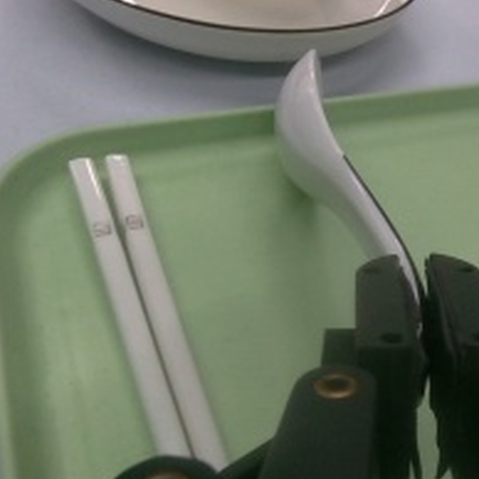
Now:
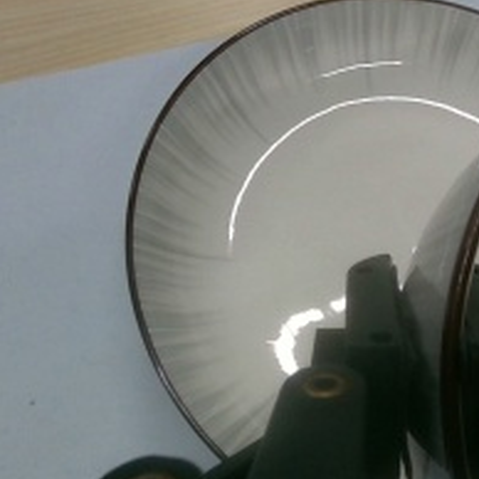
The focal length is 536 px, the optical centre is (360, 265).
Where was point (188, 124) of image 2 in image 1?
out of view
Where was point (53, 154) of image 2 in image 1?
out of view
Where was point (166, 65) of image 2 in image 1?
out of view
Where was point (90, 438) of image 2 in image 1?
out of view
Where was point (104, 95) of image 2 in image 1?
out of view
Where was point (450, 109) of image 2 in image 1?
out of view
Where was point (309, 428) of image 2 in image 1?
on the gripper
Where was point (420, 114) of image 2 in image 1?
out of view
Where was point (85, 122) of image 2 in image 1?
out of view
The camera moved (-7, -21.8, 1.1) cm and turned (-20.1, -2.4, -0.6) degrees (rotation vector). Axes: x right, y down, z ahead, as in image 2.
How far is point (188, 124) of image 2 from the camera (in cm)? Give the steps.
In image 1: out of view, so can't triangulate
Estimated depth ≈ 16.6 cm
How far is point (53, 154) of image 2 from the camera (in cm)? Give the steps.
In image 1: out of view, so can't triangulate
Estimated depth ≈ 18.2 cm
